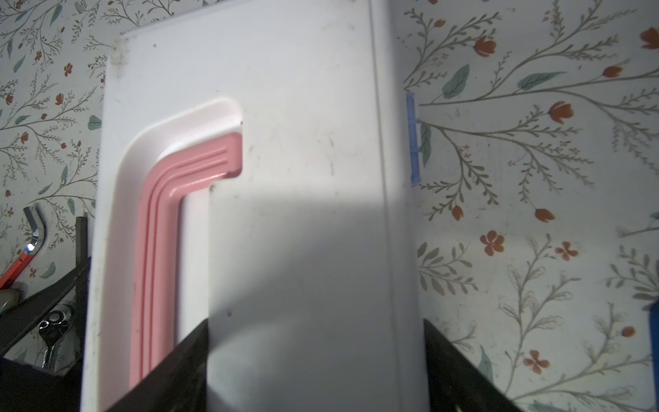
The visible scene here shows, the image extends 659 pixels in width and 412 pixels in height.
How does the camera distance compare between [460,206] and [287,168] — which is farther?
[460,206]

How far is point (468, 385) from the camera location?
66 millimetres

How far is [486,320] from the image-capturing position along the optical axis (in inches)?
6.69

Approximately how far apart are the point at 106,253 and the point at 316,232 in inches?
3.35

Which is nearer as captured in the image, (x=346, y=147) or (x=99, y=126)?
(x=346, y=147)

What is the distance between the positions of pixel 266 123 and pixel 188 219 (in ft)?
0.168

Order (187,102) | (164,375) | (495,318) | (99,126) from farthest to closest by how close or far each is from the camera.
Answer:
(99,126)
(495,318)
(187,102)
(164,375)

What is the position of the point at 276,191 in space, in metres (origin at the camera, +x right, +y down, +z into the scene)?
(-0.014, -0.003, 0.079)

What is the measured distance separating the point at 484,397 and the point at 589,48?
0.249 metres

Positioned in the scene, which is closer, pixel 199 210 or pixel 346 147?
pixel 346 147

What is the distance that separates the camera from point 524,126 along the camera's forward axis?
0.177m

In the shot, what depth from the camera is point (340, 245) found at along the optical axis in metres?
0.071

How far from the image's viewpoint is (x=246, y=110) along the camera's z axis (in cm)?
8.5

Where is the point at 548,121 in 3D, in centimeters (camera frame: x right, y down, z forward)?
(17.5, -5.7, 17.4)

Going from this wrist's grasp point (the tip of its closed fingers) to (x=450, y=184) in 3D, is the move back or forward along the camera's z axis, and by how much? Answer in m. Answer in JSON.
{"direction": "forward", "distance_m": 0.091}

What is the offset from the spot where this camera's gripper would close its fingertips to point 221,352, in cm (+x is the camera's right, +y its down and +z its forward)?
(-3.0, -0.4, -1.9)

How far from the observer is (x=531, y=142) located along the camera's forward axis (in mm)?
175

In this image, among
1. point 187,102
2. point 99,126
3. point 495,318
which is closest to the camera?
point 187,102

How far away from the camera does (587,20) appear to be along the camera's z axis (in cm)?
17.5

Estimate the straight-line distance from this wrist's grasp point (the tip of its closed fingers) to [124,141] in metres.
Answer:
0.110

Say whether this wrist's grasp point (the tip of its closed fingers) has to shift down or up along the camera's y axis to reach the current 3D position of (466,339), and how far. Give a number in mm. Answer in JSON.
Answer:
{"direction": "down", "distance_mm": 46}

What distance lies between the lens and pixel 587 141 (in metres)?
0.167

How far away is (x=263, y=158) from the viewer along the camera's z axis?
82mm

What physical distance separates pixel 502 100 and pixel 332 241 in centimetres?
20.1

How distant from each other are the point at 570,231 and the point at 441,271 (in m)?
0.090

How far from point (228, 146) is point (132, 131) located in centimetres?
4.6

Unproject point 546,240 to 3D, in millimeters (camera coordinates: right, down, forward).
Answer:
(166, 27, 166)
